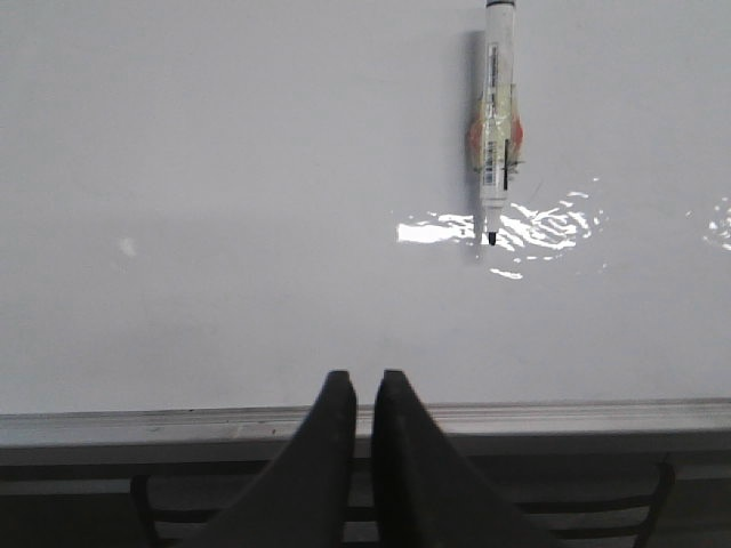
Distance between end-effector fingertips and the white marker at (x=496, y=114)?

~22.4 cm

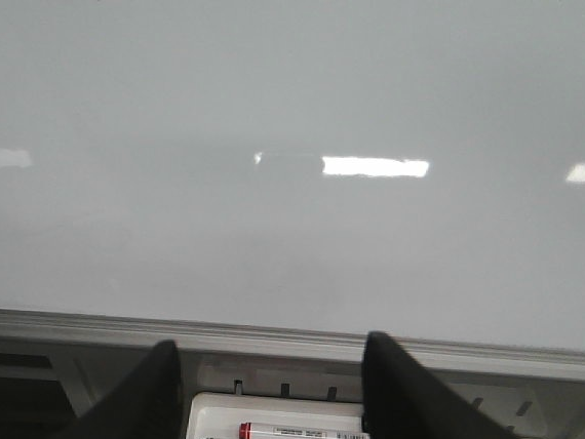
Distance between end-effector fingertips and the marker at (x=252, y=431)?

~33.0 cm

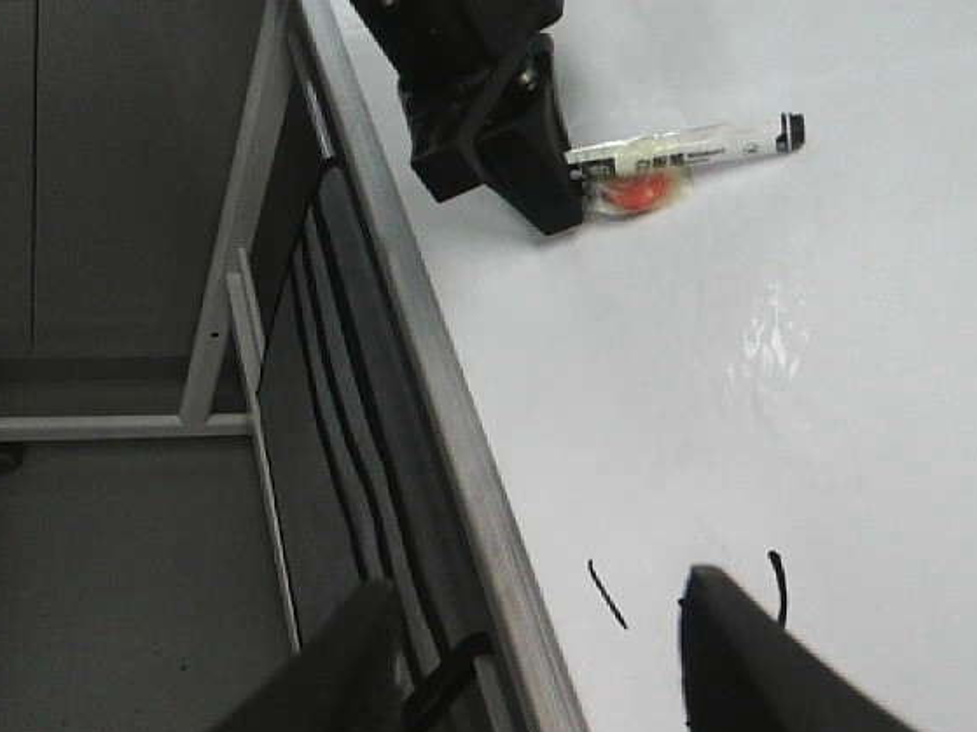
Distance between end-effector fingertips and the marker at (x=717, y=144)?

~30.8 cm

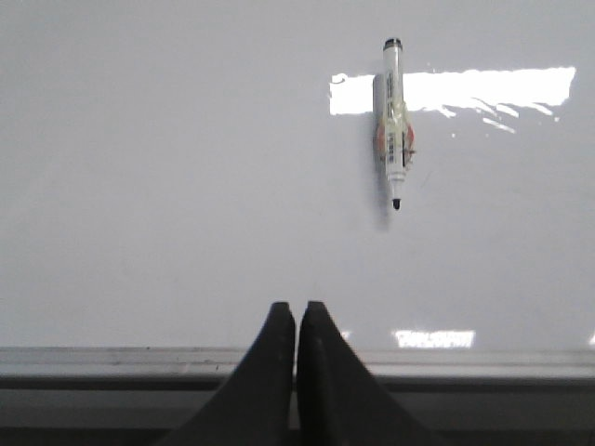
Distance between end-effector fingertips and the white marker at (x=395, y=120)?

~26.0 cm

